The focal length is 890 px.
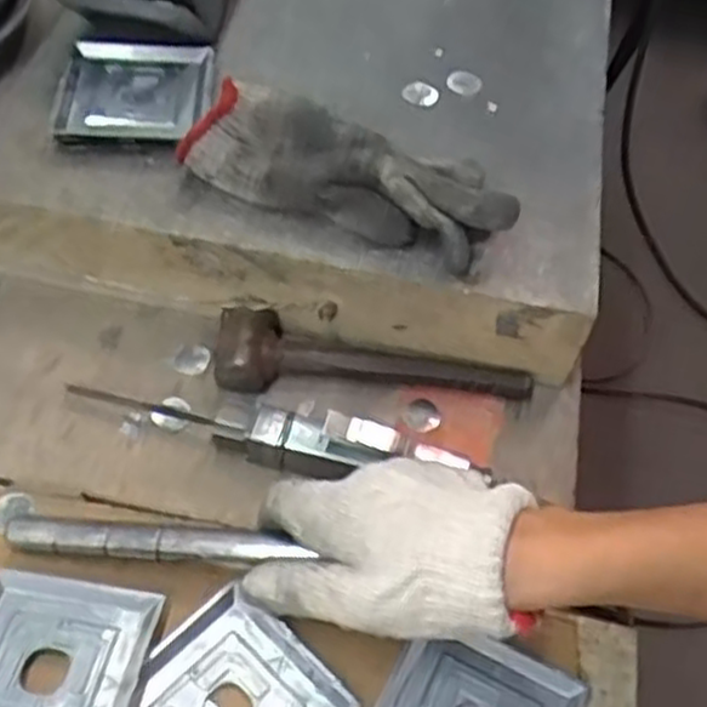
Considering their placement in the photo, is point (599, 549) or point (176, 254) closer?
point (599, 549)

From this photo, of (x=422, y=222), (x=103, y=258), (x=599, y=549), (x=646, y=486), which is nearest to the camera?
(x=599, y=549)

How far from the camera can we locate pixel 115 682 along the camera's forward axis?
16.60 inches

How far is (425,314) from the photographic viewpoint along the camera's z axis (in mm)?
523

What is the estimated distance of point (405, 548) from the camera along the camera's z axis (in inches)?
15.60

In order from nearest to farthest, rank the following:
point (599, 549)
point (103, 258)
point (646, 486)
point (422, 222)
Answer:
point (599, 549), point (422, 222), point (103, 258), point (646, 486)

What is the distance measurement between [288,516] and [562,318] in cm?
19.1

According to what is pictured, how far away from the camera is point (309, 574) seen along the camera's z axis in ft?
1.376

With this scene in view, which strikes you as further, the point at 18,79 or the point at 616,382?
the point at 616,382

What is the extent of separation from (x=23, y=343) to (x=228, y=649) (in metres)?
0.241

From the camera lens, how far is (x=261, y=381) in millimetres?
529

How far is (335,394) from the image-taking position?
54.2 centimetres

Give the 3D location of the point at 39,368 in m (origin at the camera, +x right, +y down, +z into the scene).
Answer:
(-0.192, 0.009, 0.549)

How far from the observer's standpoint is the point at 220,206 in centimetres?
53.0

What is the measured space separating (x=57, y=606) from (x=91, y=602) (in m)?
0.017

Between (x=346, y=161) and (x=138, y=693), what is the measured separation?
0.962 ft

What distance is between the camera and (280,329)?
56.2cm

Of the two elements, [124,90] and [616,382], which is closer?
[124,90]

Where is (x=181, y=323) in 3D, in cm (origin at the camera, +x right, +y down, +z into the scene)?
(-11.1, -2.0, 57.8)

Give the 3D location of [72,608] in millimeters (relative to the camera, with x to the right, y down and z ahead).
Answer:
(-140, 126, 444)

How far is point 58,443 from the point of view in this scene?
0.515 m

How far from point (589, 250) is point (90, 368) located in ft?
1.015

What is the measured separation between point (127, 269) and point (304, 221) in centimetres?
11.6
